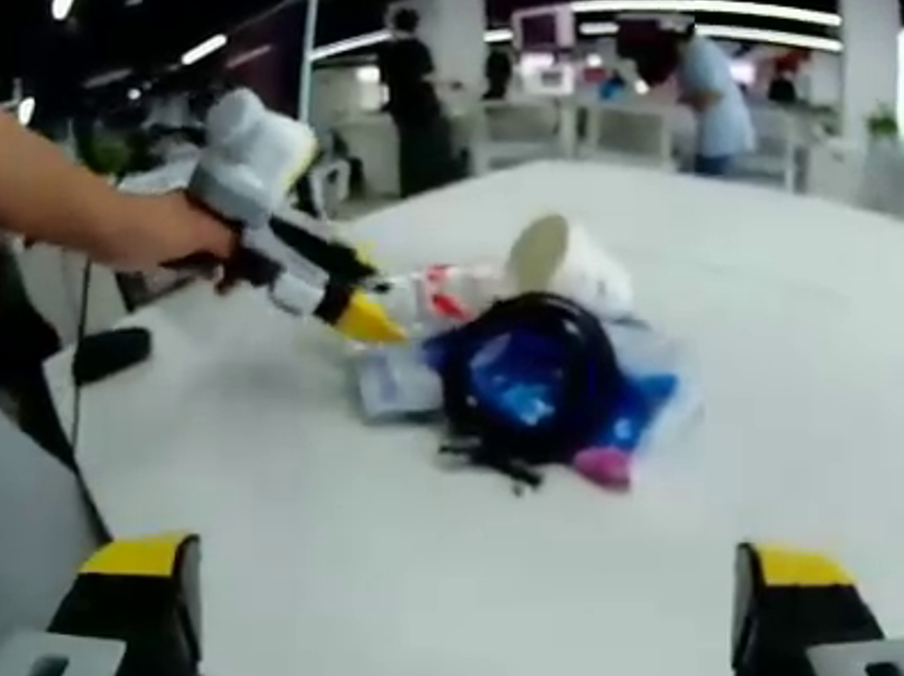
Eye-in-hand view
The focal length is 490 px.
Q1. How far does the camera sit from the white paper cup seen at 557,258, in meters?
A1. I'd estimate 0.321 meters.

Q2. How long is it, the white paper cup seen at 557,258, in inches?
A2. Best guess, 3.7 inches.

